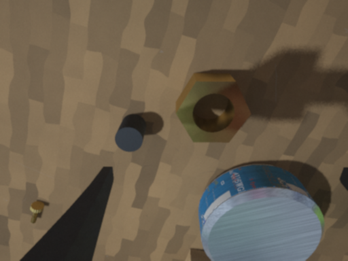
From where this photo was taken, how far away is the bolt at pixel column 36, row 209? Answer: From where the picture was taken, the bolt at pixel column 36, row 209 is about 19.6cm away.
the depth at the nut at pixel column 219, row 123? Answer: The distance between the lens and the nut at pixel column 219, row 123 is 16.0cm.
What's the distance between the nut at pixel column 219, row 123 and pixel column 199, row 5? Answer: Between the nut at pixel column 219, row 123 and pixel column 199, row 5, the distance is 7.0cm.
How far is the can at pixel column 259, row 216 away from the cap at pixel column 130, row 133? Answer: Measured in 3D, the distance from the can at pixel column 259, row 216 to the cap at pixel column 130, row 133 is 9.8cm.
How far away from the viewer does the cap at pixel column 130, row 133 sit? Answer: Relative to the camera, the cap at pixel column 130, row 133 sits at a depth of 15.2cm.
